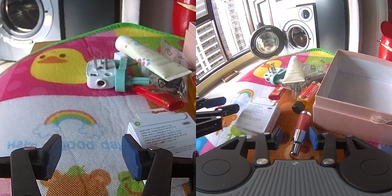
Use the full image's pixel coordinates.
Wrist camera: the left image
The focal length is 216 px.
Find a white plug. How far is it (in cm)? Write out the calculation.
Position in the image: (101, 76)
Opposite edges: (86, 74), (115, 73)
Apparent size = sqrt((115 - 86)^2 + (74 - 73)^2) = 29 px
Physical size: about 3.9 cm
Depth = focal length * physical size / apparent size = 216 * 3.9 / 29 = 29.0 cm
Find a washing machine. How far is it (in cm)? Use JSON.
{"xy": [21, 6], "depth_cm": 140.8}
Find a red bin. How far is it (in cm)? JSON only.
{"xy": [192, 9], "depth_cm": 105.7}
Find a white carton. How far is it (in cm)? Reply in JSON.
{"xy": [171, 136], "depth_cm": 17.4}
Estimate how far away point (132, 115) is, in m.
0.245
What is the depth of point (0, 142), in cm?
20.7
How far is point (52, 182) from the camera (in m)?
0.167
